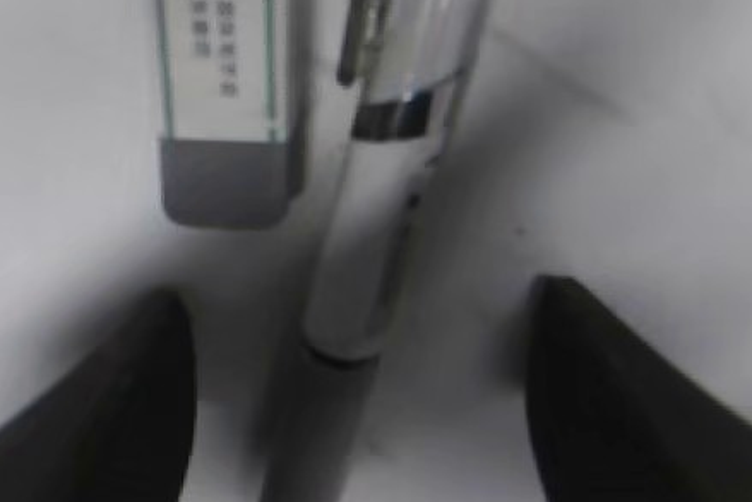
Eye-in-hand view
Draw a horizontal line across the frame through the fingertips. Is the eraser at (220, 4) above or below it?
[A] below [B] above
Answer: B
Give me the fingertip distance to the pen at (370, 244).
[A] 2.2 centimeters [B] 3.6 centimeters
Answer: A
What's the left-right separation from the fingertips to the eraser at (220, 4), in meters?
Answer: Left: 0.016 meters
